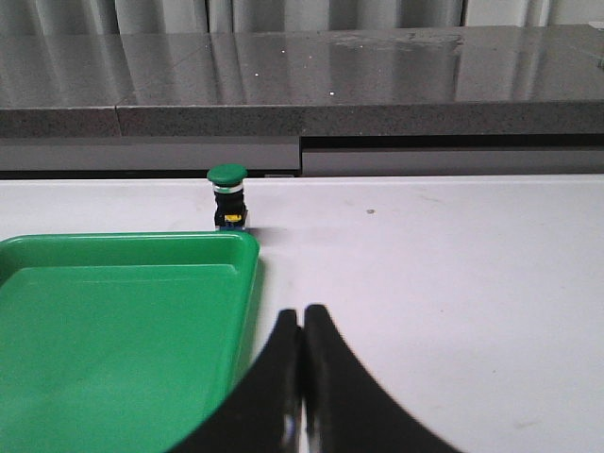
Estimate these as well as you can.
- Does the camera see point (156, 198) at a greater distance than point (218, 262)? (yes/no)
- yes
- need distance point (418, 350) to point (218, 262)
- approximately 0.199 m
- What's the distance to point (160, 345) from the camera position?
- approximately 0.352 m
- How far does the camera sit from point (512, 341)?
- approximately 0.347 m
